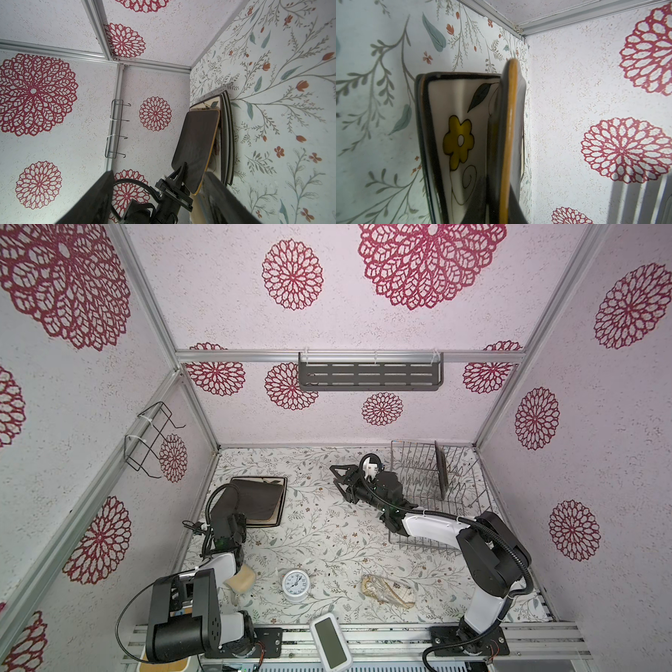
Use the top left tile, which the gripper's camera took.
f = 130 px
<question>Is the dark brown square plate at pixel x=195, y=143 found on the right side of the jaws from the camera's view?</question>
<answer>Yep</answer>
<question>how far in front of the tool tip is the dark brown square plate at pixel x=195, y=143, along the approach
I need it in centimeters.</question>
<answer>Roughly 24.8 centimeters</answer>
